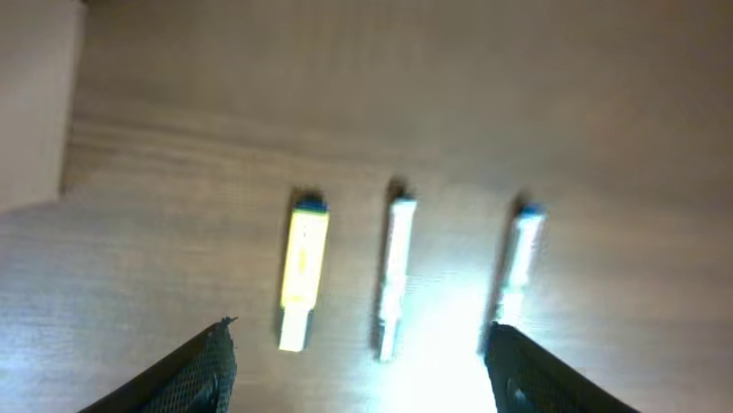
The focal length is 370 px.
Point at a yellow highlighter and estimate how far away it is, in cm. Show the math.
Pixel: (309, 221)
Edges: (291, 350), (312, 198)
Apparent size = √((312 - 291)² + (350 - 198)²) = 153 px
Physical size ≈ 12.1 cm
Distance = focal length × physical size / apparent size = 370 × 12.1 / 153 = 29.3 cm
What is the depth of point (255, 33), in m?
0.258
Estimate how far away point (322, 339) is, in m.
0.303
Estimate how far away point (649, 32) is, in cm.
28.6
